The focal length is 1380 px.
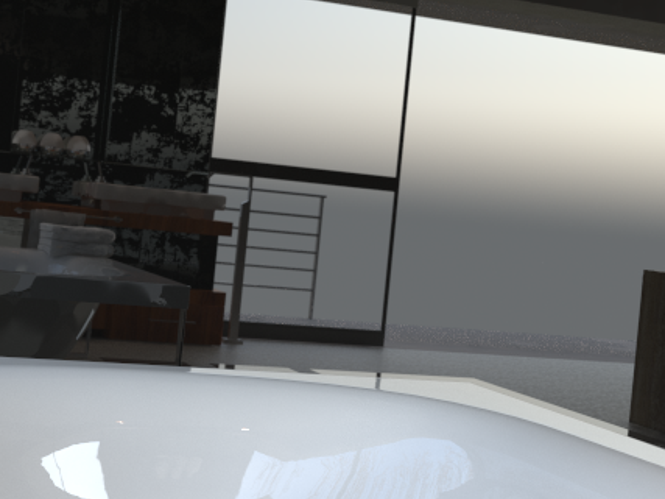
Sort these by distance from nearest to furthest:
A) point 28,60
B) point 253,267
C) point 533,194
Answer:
point 28,60 < point 253,267 < point 533,194

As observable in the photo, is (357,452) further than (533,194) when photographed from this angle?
No

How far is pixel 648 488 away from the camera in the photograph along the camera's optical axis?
1.85m

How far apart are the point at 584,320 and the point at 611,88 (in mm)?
707

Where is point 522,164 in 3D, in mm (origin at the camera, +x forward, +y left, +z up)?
(4071, -562, 251)

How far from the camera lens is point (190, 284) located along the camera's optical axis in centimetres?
375

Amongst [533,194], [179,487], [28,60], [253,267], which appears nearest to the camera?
[179,487]

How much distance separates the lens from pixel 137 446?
2.33 m

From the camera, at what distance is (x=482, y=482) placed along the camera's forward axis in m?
2.20

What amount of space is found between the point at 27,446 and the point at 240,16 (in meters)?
1.81

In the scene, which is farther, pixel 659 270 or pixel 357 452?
pixel 659 270

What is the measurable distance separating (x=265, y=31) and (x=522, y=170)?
34.6 inches

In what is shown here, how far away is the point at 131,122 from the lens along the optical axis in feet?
12.1

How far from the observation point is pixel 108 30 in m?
3.64

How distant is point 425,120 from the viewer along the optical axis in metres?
3.96

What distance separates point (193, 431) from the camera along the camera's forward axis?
2366mm

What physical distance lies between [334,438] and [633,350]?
205 cm

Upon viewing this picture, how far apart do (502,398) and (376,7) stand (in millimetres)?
1668

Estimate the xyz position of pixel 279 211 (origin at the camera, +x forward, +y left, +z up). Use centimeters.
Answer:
(383, 15, 11)

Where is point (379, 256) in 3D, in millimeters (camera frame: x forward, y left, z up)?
(3934, -134, -19)

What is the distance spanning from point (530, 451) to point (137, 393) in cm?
68

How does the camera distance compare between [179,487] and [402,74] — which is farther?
[402,74]

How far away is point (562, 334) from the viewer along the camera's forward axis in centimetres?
415
